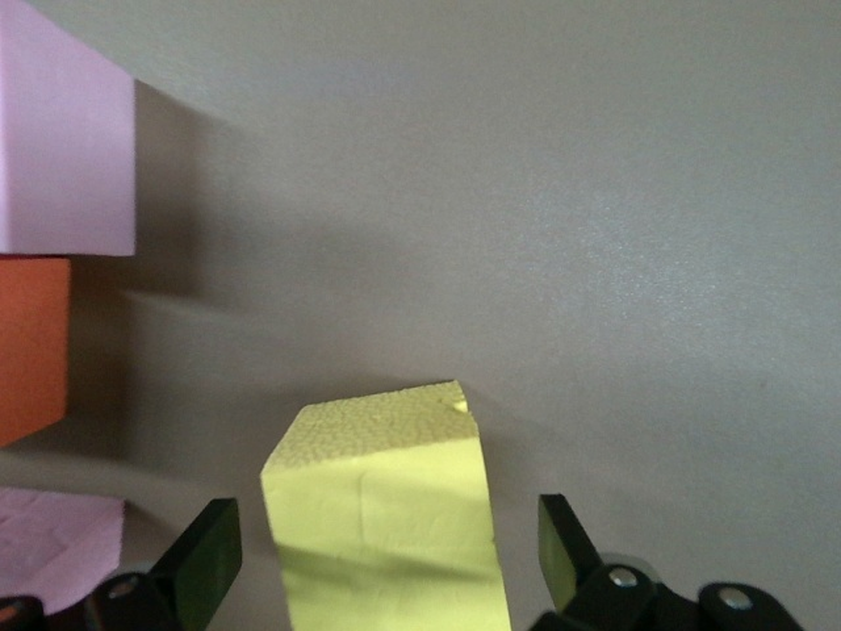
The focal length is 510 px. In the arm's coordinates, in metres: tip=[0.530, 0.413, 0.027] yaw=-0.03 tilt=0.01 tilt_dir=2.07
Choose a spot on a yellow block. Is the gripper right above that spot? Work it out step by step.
Yellow block: pixel (381, 514)
Where the gripper would land: (389, 502)
Offset right in the picture: about 0.000 m
Offset up in the picture: about 0.010 m (measured parallel to the ground, though from here the point appears below the landing spot)
Picture right, in the arm's axes = (cos(yaw), sin(yaw)) = (cos(-0.03), sin(-0.03)) = (1.000, -0.030)
Picture up, in the arm's axes = (-sin(yaw), cos(yaw)) = (0.030, 1.000)
Move = offset right * picture right + offset up * picture up = 0.000 * (1.000, -0.030) + 0.010 * (0.030, 1.000) = (0.000, 0.010) m
New position = tip + move = (0.530, 0.413) + (0.000, 0.010) = (0.530, 0.423) m
Length of the move = sqrt(0.000^2 + 0.010^2) = 0.010 m
Lined up (within 0.02 m)? 0.010 < 0.02, so yes
